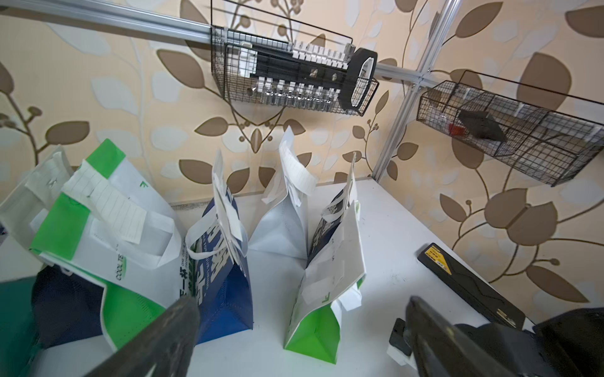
1. Work out how far the gripper fingertips are from the receipts @ (107, 205).
Approximately 12.4 inches.
2. Approach-axis distance from fingertips to the green-and-white bag @ (130, 261), please.
Approximately 5.7 inches.
3. For alignment with the green-and-white bag @ (130, 261), is a left correction of the hand required? Answer yes or no.
Yes.
